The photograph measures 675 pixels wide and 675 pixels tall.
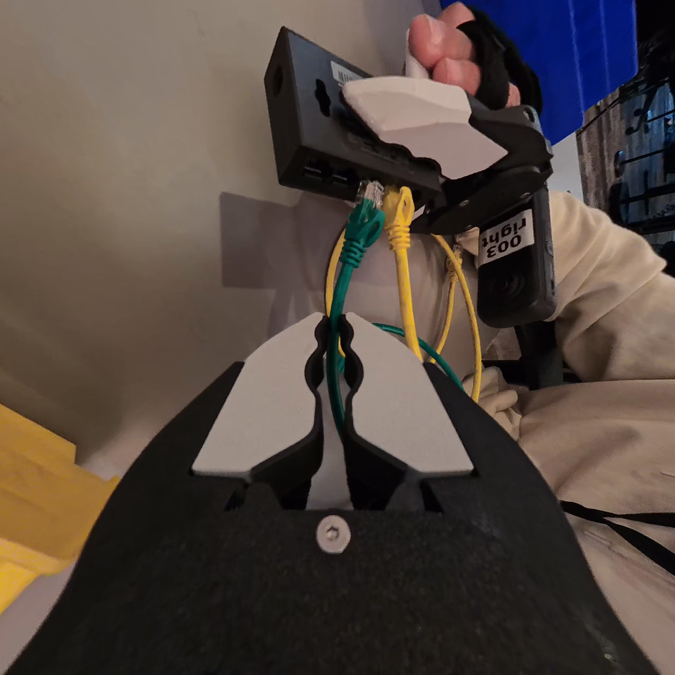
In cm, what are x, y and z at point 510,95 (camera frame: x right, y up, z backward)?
(9.2, 12.9, -15.0)

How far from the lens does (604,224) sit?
336 mm

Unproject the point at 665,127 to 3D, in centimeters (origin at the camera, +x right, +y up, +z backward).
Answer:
(403.4, 257.8, -348.1)

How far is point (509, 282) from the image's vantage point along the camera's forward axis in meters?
0.188

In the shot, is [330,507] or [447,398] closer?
[447,398]

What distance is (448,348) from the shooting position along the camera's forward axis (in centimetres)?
34.0

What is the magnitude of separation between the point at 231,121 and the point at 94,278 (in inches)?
5.10

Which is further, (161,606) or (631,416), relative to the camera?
(631,416)

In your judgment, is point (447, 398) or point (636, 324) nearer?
point (447, 398)

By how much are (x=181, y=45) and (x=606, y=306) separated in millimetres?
482

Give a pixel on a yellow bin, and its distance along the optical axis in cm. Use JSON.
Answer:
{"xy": [36, 493], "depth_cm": 9.2}

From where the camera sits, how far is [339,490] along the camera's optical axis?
25.8cm

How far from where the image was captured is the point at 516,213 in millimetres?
200

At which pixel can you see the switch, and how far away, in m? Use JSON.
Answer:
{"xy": [310, 120], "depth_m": 0.109}

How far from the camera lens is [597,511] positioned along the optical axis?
290mm

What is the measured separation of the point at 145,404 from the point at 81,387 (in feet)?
0.102

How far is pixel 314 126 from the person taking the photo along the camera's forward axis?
109mm

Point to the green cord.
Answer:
(334, 365)

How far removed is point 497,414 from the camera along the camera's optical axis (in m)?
0.434

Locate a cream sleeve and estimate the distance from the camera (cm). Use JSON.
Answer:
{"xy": [602, 328], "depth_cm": 36.7}

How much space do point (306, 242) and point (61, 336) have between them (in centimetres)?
15.8
